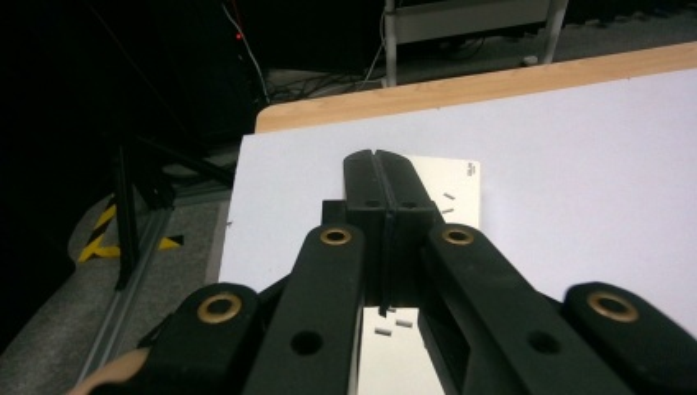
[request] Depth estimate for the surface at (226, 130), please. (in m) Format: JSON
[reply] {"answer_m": 1.45}
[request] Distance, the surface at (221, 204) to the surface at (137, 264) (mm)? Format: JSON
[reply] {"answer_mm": 334}
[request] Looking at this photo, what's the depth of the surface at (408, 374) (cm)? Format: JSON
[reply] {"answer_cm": 16}
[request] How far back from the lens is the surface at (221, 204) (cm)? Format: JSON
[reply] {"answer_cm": 133}
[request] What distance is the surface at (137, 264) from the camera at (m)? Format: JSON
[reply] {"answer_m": 1.14}
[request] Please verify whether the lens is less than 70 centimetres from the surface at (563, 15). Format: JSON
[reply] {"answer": false}
